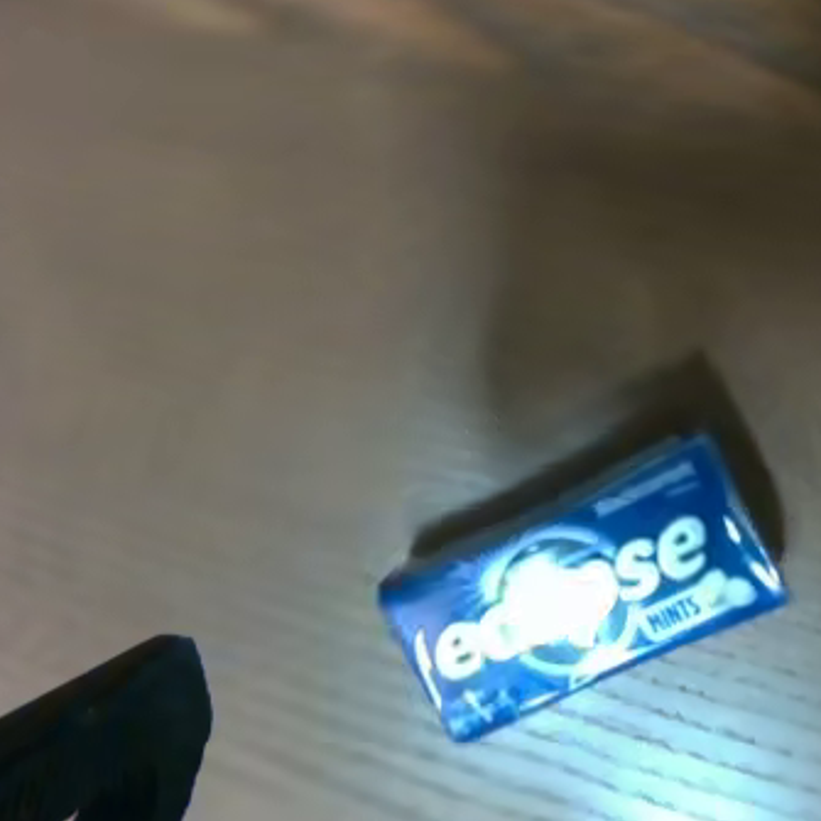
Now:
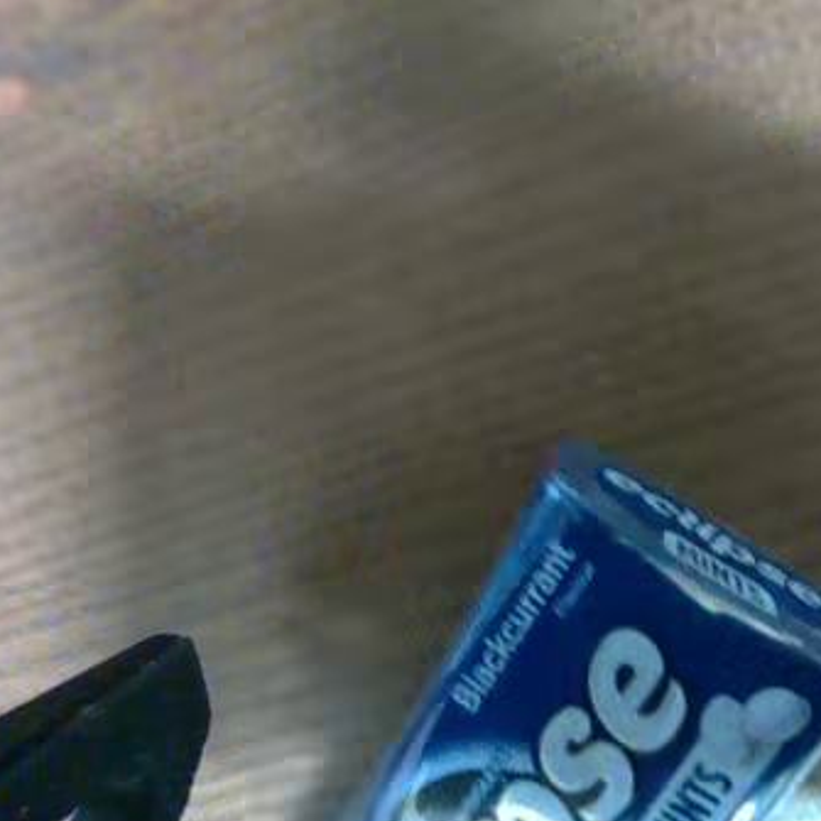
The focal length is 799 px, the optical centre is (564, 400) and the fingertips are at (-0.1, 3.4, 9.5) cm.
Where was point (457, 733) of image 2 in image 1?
[584, 522]
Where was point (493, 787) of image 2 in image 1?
[588, 556]
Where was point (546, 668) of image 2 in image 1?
[646, 515]
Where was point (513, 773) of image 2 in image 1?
[601, 554]
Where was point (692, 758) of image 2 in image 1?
[689, 591]
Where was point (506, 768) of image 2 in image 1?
[599, 550]
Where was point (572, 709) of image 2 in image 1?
[647, 540]
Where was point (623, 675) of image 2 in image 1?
[681, 537]
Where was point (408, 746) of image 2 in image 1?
[556, 513]
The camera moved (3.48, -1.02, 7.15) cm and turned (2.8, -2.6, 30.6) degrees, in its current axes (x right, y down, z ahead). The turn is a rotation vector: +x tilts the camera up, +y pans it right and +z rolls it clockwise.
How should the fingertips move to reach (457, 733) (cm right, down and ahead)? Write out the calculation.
In image 1: (584, 522)
Lens distortion: small
With the camera's turn undone = (584, 522) rotated by (-2.8, 2.6, -30.6) degrees = (689, 524)
Disparity in x = 689 − 457 = 232 px
Pixels from centre = 689 − 564 = 125 px
Depth = (focal length × move right − pixels from centre × move ahead) ÷ disparity = (799 × 3.48 − 125 × 7.15) ÷ 232 = (2780.52 − 893.75) ÷ 232 = 1886.77 ÷ 232 = 8.1 cm
Right of the camera = (x − centre x) × depth ÷ focal length = (457 − 564) × 8.1 ÷ 799 = -1.1 cm
Down from the camera = (y − centre y) × depth ÷ focal length = (733 − 400) × 8.1 ÷ 799 = 3.4 cm
From the fingertips = (right, down, depth) − fingertips = (-1.1, 3.4, 8.1) − (-0.1, 3.4, 9.5) = (-1.0, 0.0, -1.4) cm
Between the fingers? yes
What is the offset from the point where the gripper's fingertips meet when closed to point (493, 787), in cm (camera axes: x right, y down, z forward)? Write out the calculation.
In image 1: (588, 556)
Lens distortion: small
With the camera's turn undone = (588, 556) rotated by (-2.8, 2.6, -30.6) degrees = (711, 552)
Disparity in y = 552 − 787 = -235 px
Pixels from centre = 552 − 400 = 152 px
Depth = (focal length × move down − pixels from centre × move ahead) ÷ disparity = (799 × (-1.02) − 152 × 7.15) ÷ (-235) = (-814.98 − 1086.8) ÷ (-235) = -1901.78 ÷ (-235) = 8.1 cm
Right of the camera = (x − centre x) × depth ÷ focal length = (493 − 564) × 8.1 ÷ 799 = -0.7 cm
Down from the camera = (y − centre y) × depth ÷ focal length = (787 − 400) × 8.1 ÷ 799 = 3.9 cm
From the fingertips = (right, down, depth) − fingertips = (-0.7, 3.9, 8.1) − (-0.1, 3.4, 9.5) = (-0.6, 0.5, -1.4) cm
Between the fingers? yes
